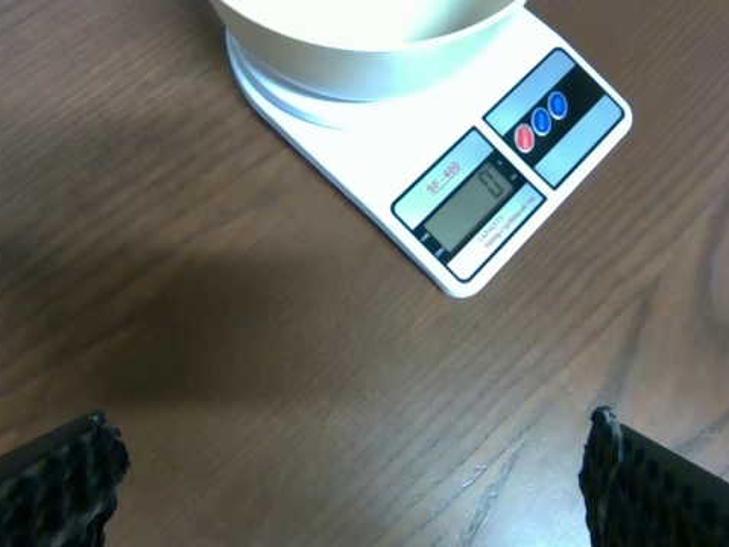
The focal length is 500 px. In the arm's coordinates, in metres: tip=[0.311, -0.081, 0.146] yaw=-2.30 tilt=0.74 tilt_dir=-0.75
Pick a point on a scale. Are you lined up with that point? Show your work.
Scale: pixel (460, 158)
Spot straight below the gripper: (350, 428)
Gap right in the picture: about 0.057 m
Gap up in the picture: about 0.136 m
Picture right, in the arm's axes = (cos(yaw), sin(yaw)) = (cos(-2.30), sin(-2.30)) = (-0.666, -0.746)
Picture up, in the arm's axes = (-sin(yaw), cos(yaw)) = (0.746, -0.666)
Move = gap right * picture right + gap up * picture up = 0.057 * (-0.666, -0.746) + 0.136 * (0.746, -0.666) = (0.063, -0.133) m
Goal = tip + move = (0.311, -0.081) + (0.063, -0.133) = (0.374, -0.214) m
Length of the move = sqrt(0.063^2 + (-0.133)^2) = 0.147 m
Lined up (within 0.02 m)? 0.147 >= 0.02, so no
